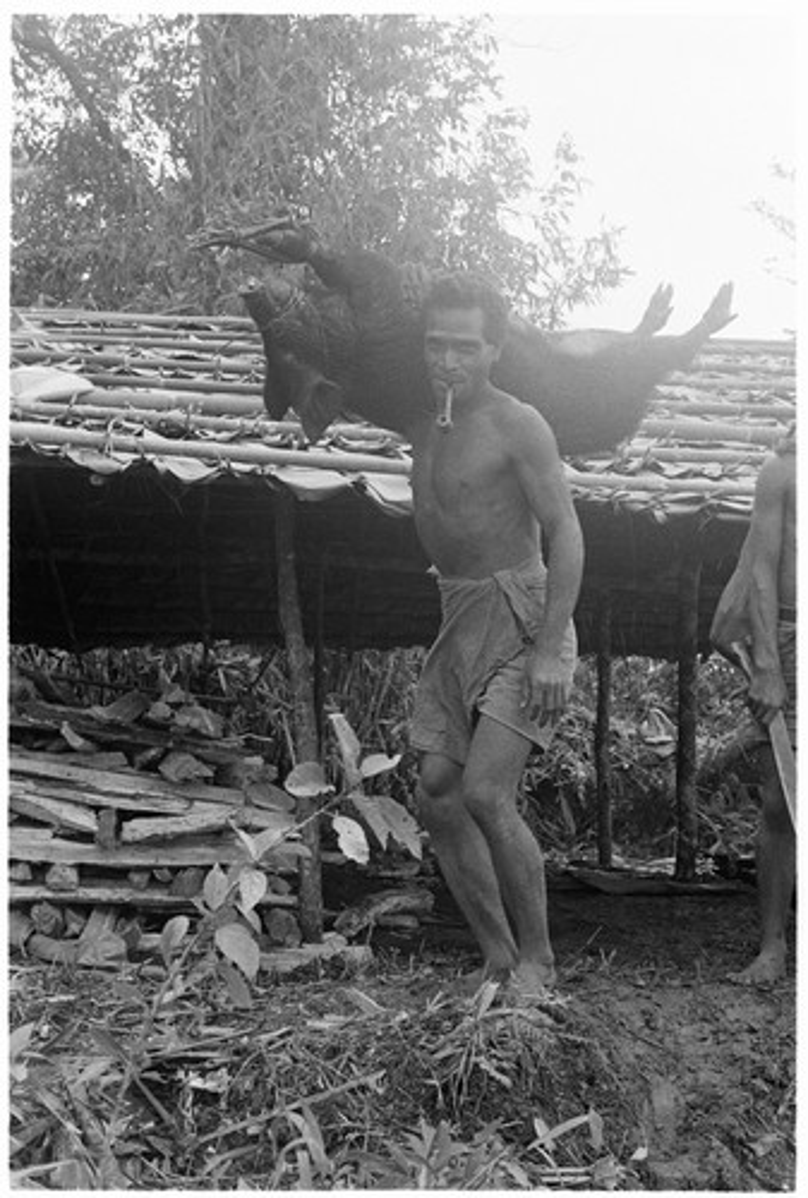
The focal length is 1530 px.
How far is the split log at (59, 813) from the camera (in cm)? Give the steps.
Edges: (10, 802), (98, 824)
Real size ≈ 33.6 cm
Apparent size = sqrt((98 - 10)^2 + (824 - 802)^2) = 91 px
Distance = focal length * real size / apparent size = 1530 * 33.6 / 91 = 564.9 cm
